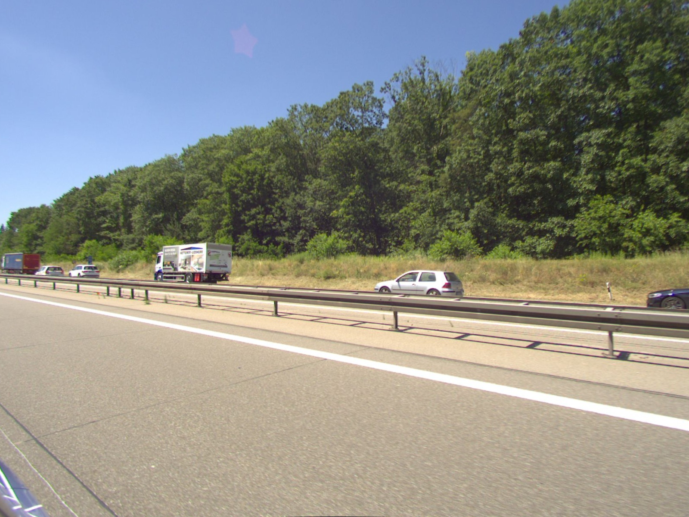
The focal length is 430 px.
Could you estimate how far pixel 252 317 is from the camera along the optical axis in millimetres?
11573

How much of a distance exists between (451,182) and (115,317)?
121ft

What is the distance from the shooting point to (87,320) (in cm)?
1122

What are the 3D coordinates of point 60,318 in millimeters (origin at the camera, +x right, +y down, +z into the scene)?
(-7800, 1597, 11690)

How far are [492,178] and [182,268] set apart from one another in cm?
2966

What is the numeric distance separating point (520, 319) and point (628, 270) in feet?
72.4

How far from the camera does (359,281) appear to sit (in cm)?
3582

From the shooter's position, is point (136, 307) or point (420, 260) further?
point (420, 260)

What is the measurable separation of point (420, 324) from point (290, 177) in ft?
208

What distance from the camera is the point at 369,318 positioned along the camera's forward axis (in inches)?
461

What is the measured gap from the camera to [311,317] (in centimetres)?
1182

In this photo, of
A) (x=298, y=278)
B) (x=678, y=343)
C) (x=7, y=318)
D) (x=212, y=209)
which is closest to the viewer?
(x=678, y=343)

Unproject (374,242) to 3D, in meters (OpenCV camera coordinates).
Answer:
(3.66, -1.97, 53.07)

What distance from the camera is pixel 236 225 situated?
227 feet

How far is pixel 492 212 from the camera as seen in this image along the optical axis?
131ft

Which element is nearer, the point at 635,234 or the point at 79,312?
the point at 79,312

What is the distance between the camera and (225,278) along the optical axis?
34.9m

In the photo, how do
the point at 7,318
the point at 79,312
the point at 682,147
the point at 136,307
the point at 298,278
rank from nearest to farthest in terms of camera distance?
the point at 7,318
the point at 79,312
the point at 136,307
the point at 682,147
the point at 298,278

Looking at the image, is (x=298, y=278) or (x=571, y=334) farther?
(x=298, y=278)

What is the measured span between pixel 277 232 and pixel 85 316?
50.5 m

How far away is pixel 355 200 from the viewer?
50.8 metres

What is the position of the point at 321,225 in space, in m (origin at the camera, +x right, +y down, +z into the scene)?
(-3.28, -4.42, 59.85)

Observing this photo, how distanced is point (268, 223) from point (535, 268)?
138 feet
